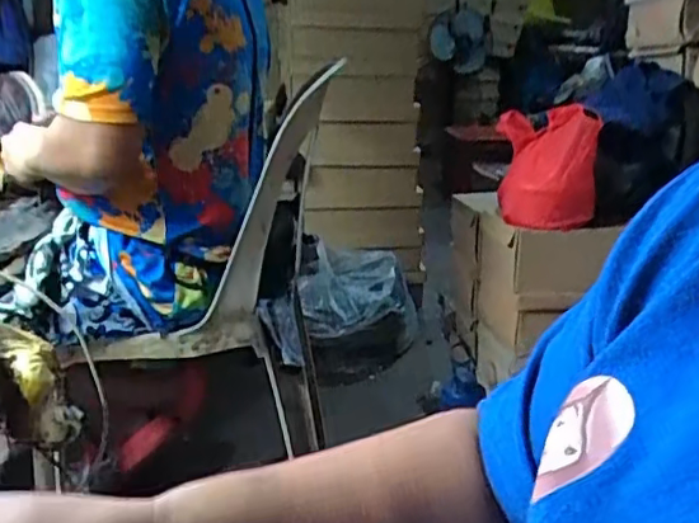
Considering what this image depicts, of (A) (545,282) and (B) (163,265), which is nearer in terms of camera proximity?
(B) (163,265)

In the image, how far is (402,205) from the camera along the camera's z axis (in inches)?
79.40

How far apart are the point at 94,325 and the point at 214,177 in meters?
0.261

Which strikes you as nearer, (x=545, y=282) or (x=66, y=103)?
(x=66, y=103)

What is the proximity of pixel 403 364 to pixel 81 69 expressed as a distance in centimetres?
108.0

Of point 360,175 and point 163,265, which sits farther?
point 360,175

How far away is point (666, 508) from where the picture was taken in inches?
7.16

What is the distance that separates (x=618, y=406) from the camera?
0.707ft

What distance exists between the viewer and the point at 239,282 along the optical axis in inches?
41.04

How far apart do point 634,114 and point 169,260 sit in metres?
0.754

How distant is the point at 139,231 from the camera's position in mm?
982

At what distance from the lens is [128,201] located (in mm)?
933

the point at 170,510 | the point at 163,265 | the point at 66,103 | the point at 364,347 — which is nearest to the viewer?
the point at 170,510

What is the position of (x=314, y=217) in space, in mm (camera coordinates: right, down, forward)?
(-95, -119, 1924)

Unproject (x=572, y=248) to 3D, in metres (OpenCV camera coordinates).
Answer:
(0.351, -0.021, 1.117)

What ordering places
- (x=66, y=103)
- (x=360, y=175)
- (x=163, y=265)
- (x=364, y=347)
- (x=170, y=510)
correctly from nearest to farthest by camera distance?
(x=170, y=510) < (x=66, y=103) < (x=163, y=265) < (x=364, y=347) < (x=360, y=175)

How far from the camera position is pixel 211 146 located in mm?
945

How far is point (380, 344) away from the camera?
1.764 metres

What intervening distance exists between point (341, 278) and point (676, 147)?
0.863 m

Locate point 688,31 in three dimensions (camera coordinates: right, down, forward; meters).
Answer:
(0.539, -0.367, 1.130)

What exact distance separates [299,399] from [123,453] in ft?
0.959

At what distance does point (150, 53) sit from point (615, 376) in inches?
30.25

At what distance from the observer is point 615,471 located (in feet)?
0.650
